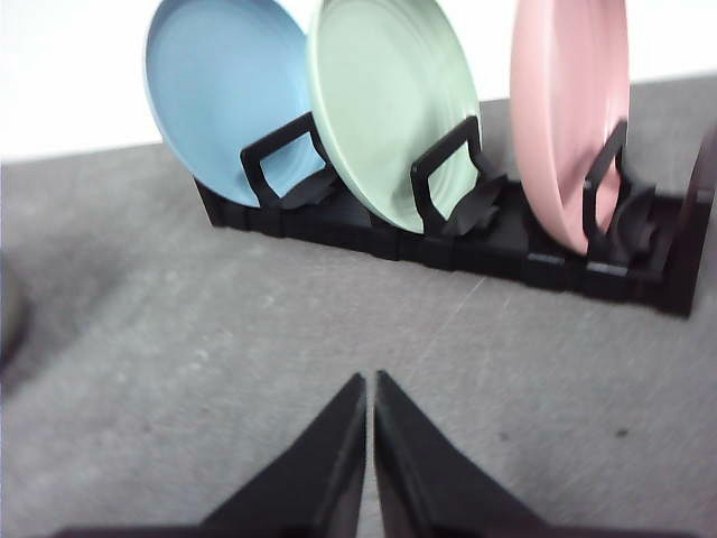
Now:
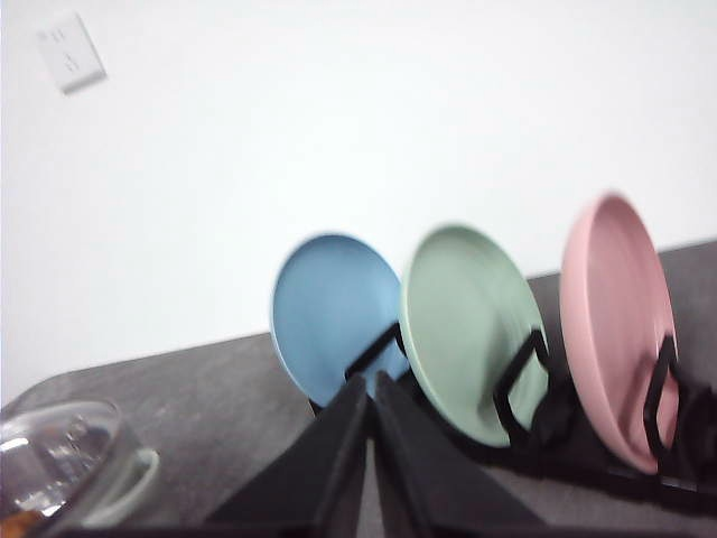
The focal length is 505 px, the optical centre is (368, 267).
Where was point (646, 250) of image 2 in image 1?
[617, 19]
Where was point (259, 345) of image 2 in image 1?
[153, 153]
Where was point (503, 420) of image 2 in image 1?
[419, 205]
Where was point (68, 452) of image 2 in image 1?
out of view
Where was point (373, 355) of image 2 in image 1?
[281, 144]
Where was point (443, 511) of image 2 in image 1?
on the gripper
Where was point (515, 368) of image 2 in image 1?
[442, 154]
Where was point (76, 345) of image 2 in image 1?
out of view
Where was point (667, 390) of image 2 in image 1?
[606, 187]
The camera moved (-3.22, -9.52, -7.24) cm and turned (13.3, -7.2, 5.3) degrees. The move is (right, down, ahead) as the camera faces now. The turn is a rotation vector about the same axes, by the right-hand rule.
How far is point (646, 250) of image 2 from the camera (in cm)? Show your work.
Match in image 1: (617, 19)
Lens distortion: small
Corrected for the turn = (617, 19) rotated by (-13.3, 7.2, -5.3) degrees = (656, 117)
Disparity in y = 117 − 250 = -133 px
Pixels from centre = 117 − 267 = -150 px
Depth = (focal length × move down − pixels from centre × move ahead) ÷ disparity = (505 × (-9.52) − (-150) × (-7.24)) ÷ (-133) = (-4807.6 − 1086) ÷ (-133) = -5893.6 ÷ (-133) = 44.3 cm
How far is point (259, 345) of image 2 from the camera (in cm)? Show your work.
Match in image 1: (153, 153)
Lens distortion: small
Corrected for the turn = (153, 153) rotated by (-13.3, 7.2, -5.3) degrees = (224, 291)
Disparity in y = 291 − 345 = -54 px
Pixels from centre = 291 − 267 = 24 px
Depth = (focal length × move down − pixels from centre × move ahead) ÷ disparity = (505 × (-9.52) − 24 × (-7.24)) ÷ (-54) = (-4807.6 − (-173.76)) ÷ (-54) = -4633.84 ÷ (-54) = 85.8 cm
